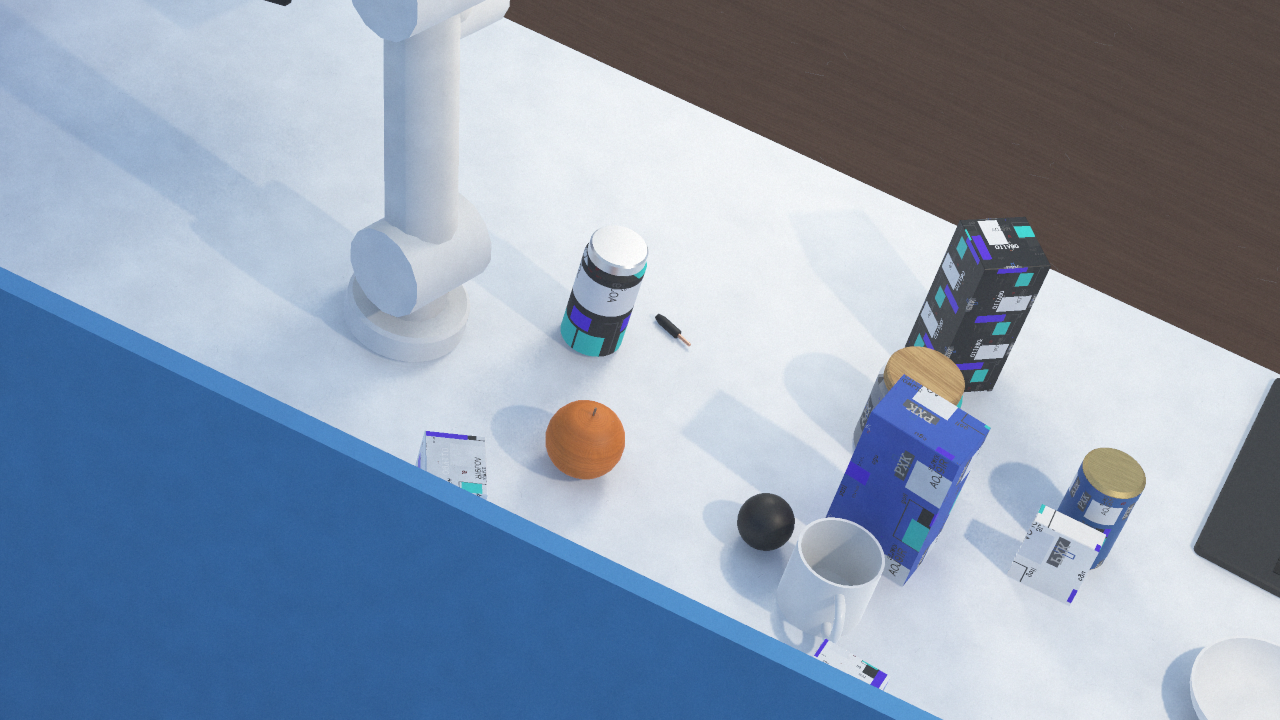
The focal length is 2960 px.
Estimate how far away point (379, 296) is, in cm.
293.4
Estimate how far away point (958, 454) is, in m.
2.80
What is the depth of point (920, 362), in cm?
297.9
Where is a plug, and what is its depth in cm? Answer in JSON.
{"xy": [671, 328], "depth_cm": 308.0}
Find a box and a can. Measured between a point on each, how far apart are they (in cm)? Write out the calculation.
Box: at (1056, 554), depth ≈ 292.1 cm
Can: at (1104, 494), depth ≈ 290.9 cm
Difference in the image plane ≈ 7.5 cm
Depth difference = 292.1 - 290.9 = 1.2 cm
Distance = √(difference in the image plane² + depth difference²) = √(7.5² + 1.2²) = 7.6 cm
